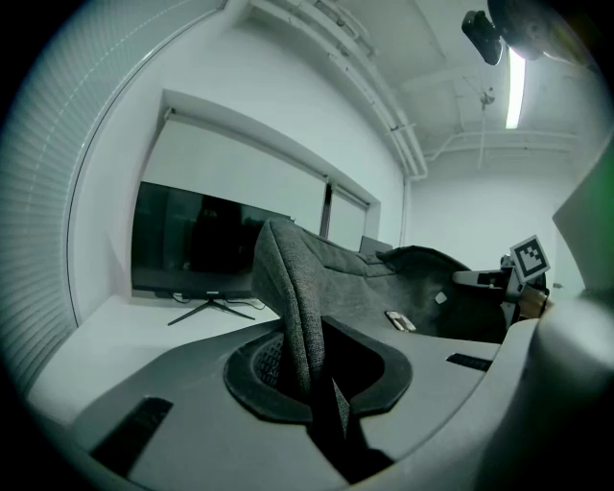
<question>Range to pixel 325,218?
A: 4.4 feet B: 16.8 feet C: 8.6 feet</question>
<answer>A</answer>
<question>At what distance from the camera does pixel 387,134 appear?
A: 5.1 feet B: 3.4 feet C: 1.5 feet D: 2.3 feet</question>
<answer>A</answer>
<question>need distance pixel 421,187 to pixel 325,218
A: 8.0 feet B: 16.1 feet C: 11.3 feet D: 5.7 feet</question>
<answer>A</answer>
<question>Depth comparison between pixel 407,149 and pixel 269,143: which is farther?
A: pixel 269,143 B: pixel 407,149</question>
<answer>B</answer>
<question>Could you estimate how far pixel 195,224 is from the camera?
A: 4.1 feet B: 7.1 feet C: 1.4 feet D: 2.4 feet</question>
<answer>C</answer>
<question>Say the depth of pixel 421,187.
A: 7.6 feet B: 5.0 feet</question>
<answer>A</answer>
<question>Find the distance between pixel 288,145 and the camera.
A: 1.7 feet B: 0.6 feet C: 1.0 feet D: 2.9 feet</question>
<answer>D</answer>
